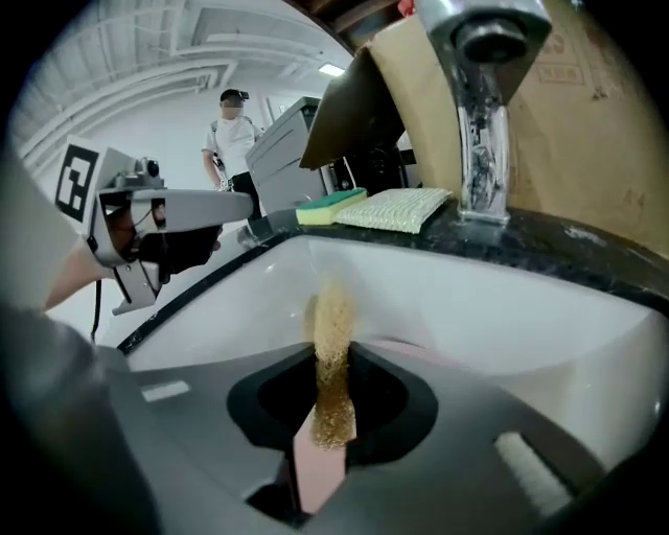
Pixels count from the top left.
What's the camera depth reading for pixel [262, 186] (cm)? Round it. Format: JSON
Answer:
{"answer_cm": 68}
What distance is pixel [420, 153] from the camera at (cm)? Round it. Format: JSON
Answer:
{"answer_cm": 17}
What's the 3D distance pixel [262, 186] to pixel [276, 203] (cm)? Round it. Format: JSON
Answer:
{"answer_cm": 12}
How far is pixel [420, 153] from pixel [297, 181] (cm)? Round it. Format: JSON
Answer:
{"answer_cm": 44}
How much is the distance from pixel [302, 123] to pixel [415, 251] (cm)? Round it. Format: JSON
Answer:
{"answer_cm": 47}
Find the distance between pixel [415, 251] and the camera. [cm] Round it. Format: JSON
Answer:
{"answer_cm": 13}
